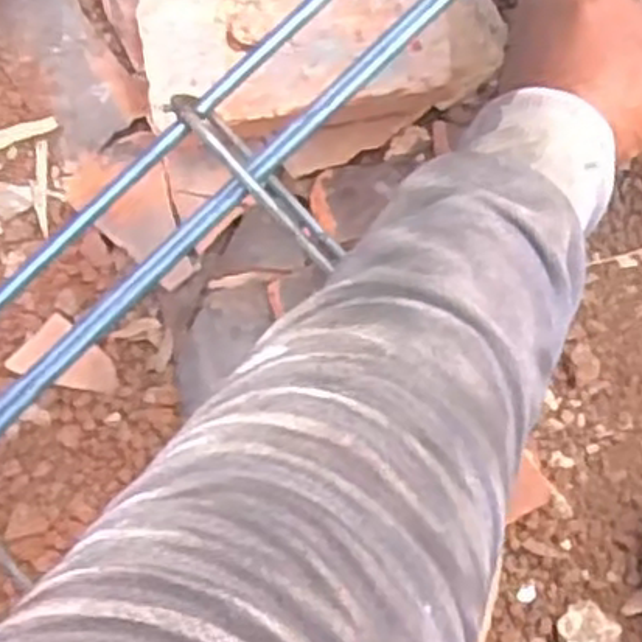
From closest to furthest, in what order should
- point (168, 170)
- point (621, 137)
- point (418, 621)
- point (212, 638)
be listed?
point (212, 638) → point (418, 621) → point (621, 137) → point (168, 170)

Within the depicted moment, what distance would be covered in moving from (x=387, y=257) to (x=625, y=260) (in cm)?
29.4

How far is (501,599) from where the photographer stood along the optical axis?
602mm

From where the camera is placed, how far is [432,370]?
0.304 meters

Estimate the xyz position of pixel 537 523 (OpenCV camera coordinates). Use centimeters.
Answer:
(12.6, 11.8, 59.9)

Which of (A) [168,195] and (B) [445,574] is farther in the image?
(A) [168,195]

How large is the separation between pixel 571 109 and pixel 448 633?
8.22 inches

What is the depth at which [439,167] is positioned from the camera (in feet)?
1.219

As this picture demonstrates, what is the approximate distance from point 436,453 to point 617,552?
1.164 feet

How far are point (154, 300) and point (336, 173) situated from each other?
0.424 feet

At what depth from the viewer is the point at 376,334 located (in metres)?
0.308

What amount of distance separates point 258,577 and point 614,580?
410 mm

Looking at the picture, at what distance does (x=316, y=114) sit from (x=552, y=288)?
0.157 metres

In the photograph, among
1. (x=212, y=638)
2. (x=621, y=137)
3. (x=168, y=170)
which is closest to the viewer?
(x=212, y=638)

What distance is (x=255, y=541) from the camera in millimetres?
250

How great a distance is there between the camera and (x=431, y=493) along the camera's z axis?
0.283 meters

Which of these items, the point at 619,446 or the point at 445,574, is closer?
the point at 445,574

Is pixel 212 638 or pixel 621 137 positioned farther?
pixel 621 137

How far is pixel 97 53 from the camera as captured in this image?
584 mm

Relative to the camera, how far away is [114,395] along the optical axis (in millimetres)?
599

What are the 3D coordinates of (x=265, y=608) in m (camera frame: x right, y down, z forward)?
(-0.013, 0.068, 0.242)

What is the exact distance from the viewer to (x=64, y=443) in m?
0.605

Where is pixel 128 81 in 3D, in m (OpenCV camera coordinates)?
(-0.111, -0.138, 0.586)
